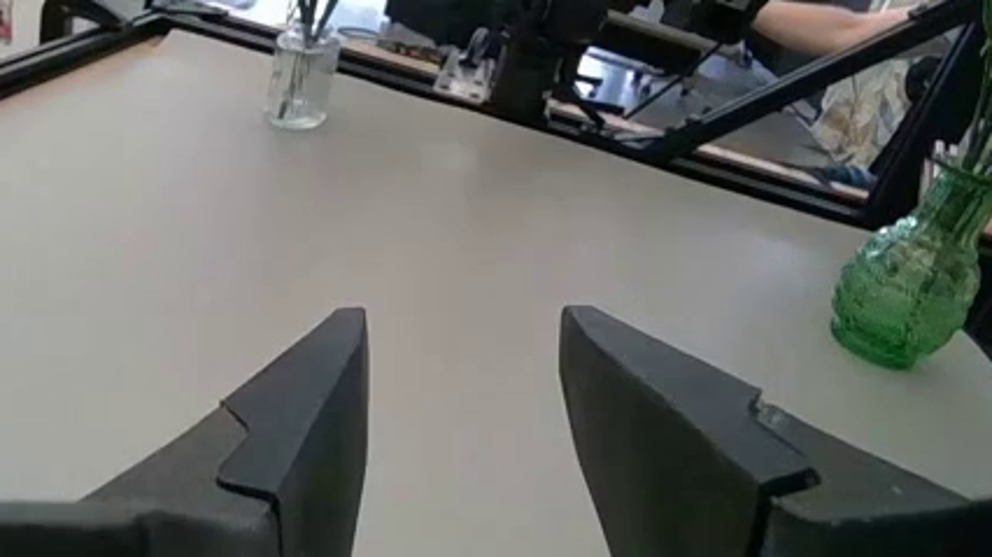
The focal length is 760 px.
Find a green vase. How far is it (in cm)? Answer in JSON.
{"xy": [909, 280], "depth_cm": 46.6}
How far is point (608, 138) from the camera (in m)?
0.74
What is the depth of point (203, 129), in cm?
56.1
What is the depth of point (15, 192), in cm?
41.8
